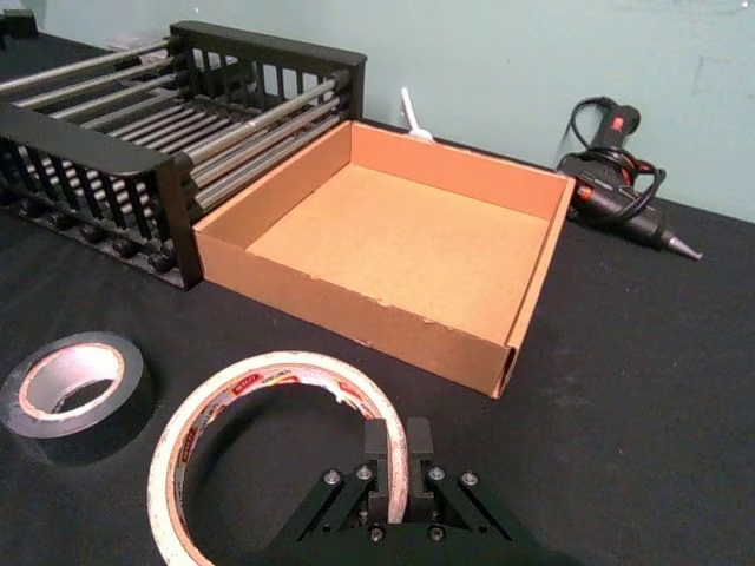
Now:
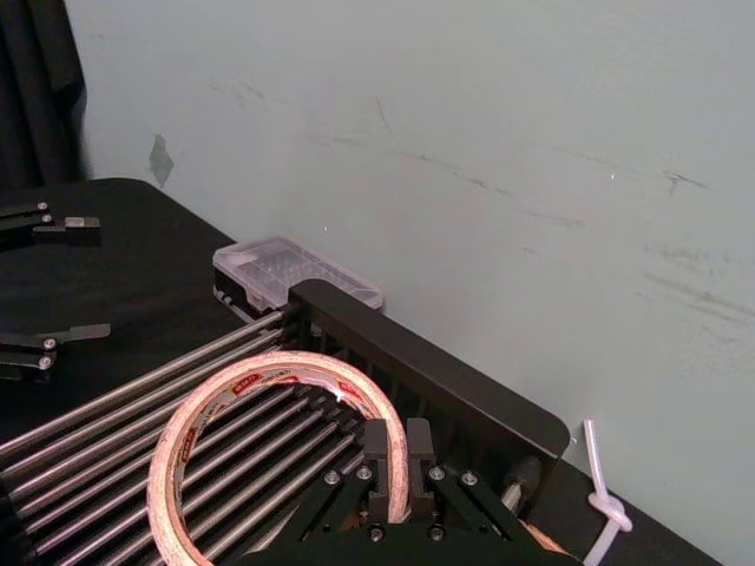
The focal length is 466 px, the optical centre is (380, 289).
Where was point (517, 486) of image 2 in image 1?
[333, 80]
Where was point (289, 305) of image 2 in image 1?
[173, 38]
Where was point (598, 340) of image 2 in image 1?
[393, 19]
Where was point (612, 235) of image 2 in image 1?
out of view
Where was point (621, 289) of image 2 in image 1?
out of view
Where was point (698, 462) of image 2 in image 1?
[466, 86]
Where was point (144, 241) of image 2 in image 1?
[40, 63]
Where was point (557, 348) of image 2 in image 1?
[372, 39]
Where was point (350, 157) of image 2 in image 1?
out of view
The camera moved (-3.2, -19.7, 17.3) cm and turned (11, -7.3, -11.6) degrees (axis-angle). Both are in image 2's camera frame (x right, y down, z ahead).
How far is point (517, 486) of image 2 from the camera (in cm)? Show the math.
Match in image 1: (333, 80)
Lens distortion: small
With the camera's turn undone = (333, 80) rotated by (-11, 7.3, 11.6) degrees = (425, 181)
Disparity in y = 181 - 486 = -305 px
Pixels from centre = 181 - 289 = -108 px
Depth = (focal length × move down - pixels from centre × move ahead) / disparity = (466 × (-19.7) - (-108) × 17.3) / (-305) = (-9180.2 - (-1868.4)) / (-305) = -7311.8 / (-305) = 24.0 cm
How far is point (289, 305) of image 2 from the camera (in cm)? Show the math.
Match in image 1: (173, 38)
Lens distortion: small
With the camera's turn undone = (173, 38) rotated by (-11, 7.3, 11.6) degrees = (293, 125)
Disparity in y = 125 - 305 = -180 px
Pixels from centre = 125 - 289 = -164 px
Depth = (focal length × move down - pixels from centre × move ahead) / disparity = (466 × (-19.7) - (-164) × 17.3) / (-180) = (-9180.2 - (-2837.2)) / (-180) = -6343 / (-180) = 35.2 cm
